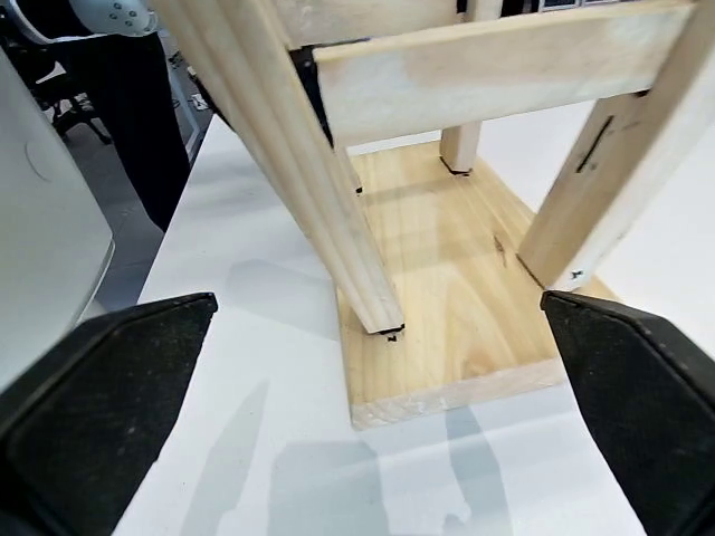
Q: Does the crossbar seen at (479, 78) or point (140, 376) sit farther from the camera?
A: The crossbar seen at (479, 78)
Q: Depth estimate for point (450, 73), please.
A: 9.4 centimeters
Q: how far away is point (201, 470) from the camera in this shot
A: 16.5 centimeters
